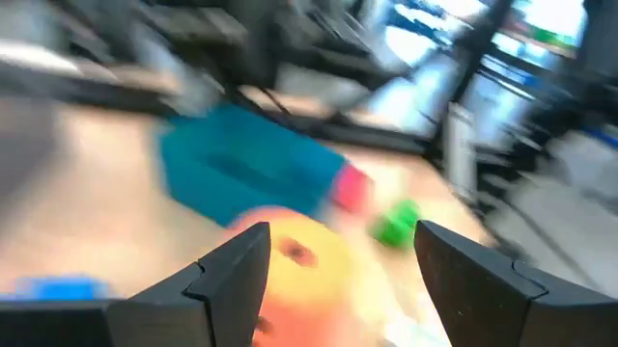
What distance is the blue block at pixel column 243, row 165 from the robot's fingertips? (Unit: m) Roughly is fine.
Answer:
Around 0.31 m
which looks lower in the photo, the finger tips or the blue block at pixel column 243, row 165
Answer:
The finger tips
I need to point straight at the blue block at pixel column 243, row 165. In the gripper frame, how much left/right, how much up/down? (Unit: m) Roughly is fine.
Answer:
0.10 m to the left, then 0.07 m down
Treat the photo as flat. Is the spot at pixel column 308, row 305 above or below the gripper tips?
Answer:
Below
